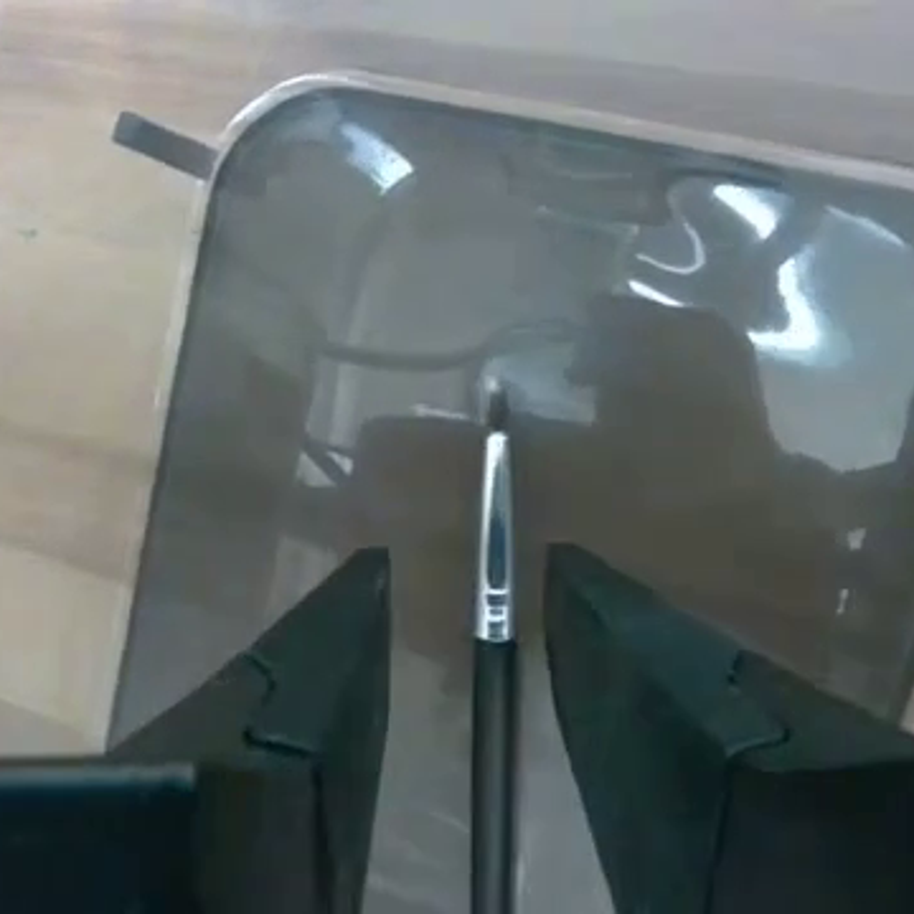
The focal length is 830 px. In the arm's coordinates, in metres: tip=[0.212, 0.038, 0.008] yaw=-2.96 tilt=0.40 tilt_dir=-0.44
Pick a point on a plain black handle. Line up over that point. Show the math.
Plain black handle: at (496, 651)
Spot straight below the gripper: (513, 563)
Offset right in the picture ≈ -0.003 m
Offset up in the picture ≈ -0.014 m
Picture right, in the arm's axes = (cos(yaw), sin(yaw)) = (cos(-2.96), sin(-2.96)) = (-0.984, -0.181)
Picture up, in the arm's axes = (-sin(yaw), cos(yaw)) = (0.181, -0.984)
Move = offset right × picture right + offset up × picture up = -0.003 × (-0.984, -0.181) + (-0.014) × (0.181, -0.984) = (0.000, 0.014) m
New position = tip + move = (0.212, 0.038) + (0.000, 0.014) = (0.212, 0.052) m
Distance to move = √(0.000² + 0.014²) = 0.014 m
Lined up before the move (within 0.02 m)? 0.014 < 0.02, so yes
